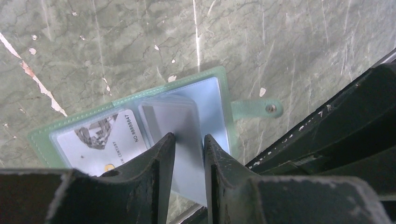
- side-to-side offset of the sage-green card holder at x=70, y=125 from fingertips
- 89 millimeters to the left to line up with the sage-green card holder at x=70, y=125.
